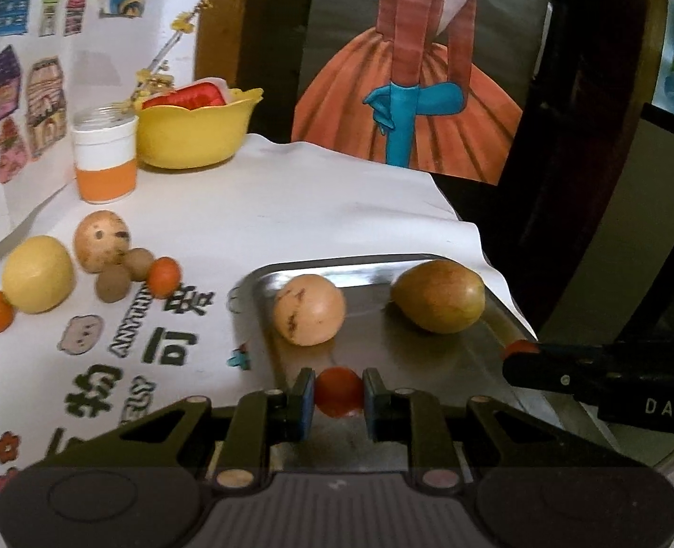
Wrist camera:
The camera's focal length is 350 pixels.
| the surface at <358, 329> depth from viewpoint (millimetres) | 248 |
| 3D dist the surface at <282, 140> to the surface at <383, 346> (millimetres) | 722 |
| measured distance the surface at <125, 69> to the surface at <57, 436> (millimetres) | 493 |
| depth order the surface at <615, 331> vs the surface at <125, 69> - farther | surface at <615, 331> |
